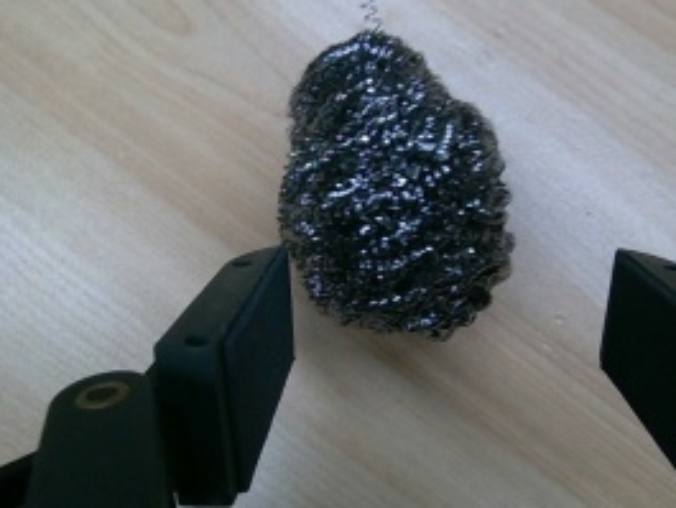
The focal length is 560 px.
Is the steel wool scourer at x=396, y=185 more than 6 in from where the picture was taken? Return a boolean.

false

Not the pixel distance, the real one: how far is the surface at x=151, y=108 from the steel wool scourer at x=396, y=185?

3.5 in

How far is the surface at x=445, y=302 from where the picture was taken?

4.6 in

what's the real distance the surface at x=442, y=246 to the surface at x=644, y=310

1.6 in

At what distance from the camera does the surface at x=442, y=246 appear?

4.3 in

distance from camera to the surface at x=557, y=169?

6.1 in

